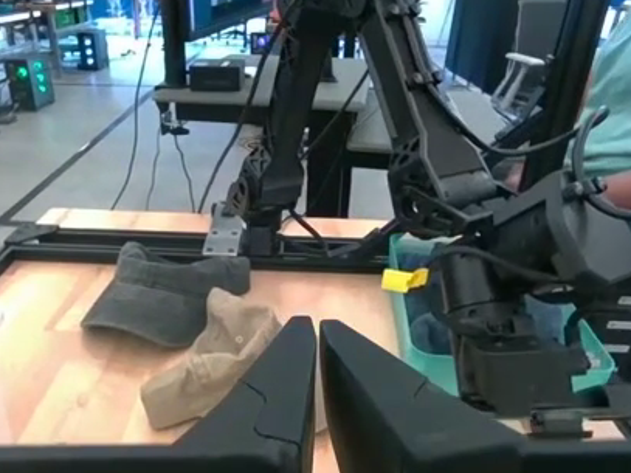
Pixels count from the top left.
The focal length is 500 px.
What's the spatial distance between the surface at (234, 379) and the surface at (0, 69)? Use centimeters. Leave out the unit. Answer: 500.0
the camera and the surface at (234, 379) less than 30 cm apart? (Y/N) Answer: N
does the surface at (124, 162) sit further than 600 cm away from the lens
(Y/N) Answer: N
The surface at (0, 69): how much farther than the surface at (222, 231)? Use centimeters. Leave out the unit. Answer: 352.1
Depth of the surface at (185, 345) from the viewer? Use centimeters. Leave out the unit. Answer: 54.8
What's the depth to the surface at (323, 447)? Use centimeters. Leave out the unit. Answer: 45.3
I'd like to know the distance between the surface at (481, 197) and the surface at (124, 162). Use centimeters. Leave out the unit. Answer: 341.7
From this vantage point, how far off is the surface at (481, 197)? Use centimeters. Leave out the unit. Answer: 40.2
